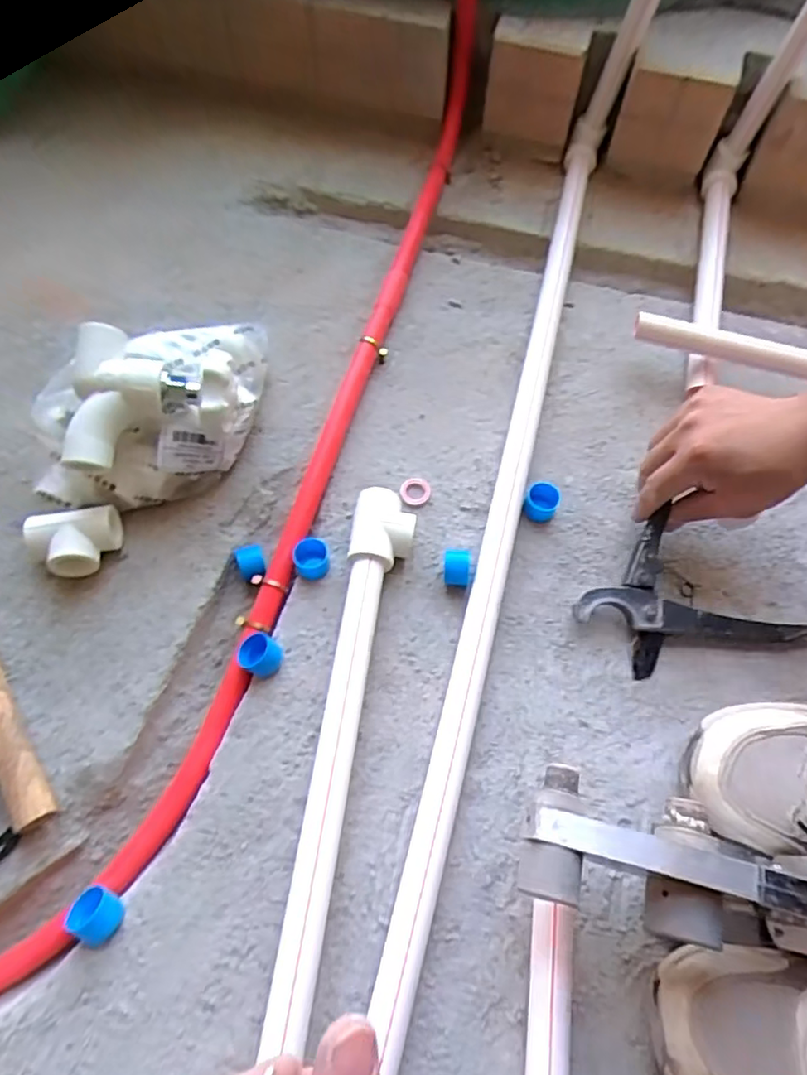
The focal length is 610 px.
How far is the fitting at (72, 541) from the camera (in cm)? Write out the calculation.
Edge pixels: (23, 541), (123, 541)
Real span ≈ 7.9 cm
Apparent span = 123 − 23 = 100 px
Depth = focal length × real span ÷ apparent span = 610 × 7.9 ÷ 100 = 48.2 cm
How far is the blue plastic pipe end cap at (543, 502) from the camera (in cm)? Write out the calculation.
Edge pixels: (541, 481), (541, 524)
Real span ≈ 3.7 cm
Apparent span = 524 − 481 = 43 px
Depth = focal length × real span ÷ apparent span = 610 × 3.7 ÷ 43 = 52.5 cm
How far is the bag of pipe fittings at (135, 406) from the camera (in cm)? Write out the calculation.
Edge pixels: (31, 412), (257, 410)
Real span ≈ 18.7 cm
Apparent span = √((257 − 31)² + (412 − 410)²) = 226 px
Depth = focal length × real span ÷ apparent span = 610 × 18.7 ÷ 226 = 50.5 cm
